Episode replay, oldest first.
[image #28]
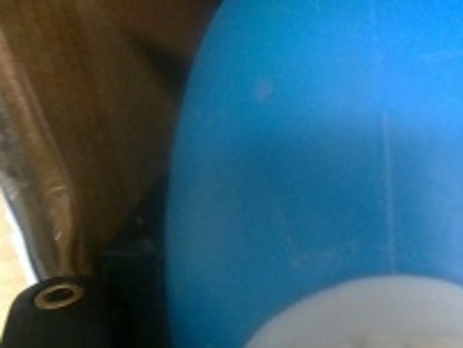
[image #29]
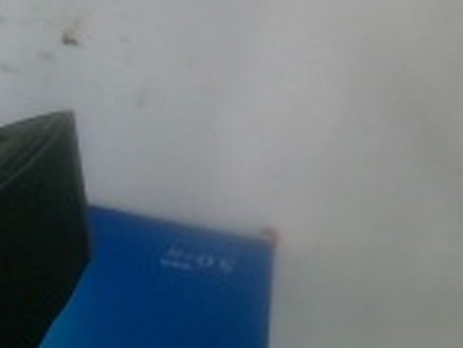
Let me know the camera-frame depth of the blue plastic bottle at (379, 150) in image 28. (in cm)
6.2cm

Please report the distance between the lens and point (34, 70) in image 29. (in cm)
31.3cm

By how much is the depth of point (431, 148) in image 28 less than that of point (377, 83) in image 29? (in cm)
24.0cm

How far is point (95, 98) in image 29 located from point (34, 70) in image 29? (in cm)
2.9cm

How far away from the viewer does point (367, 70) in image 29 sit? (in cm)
30.0cm

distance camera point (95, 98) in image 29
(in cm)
31.6cm

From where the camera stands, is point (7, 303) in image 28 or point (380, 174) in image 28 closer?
Point (380, 174) in image 28

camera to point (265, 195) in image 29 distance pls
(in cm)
33.2cm

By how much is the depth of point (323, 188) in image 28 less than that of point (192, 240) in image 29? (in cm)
26.4cm

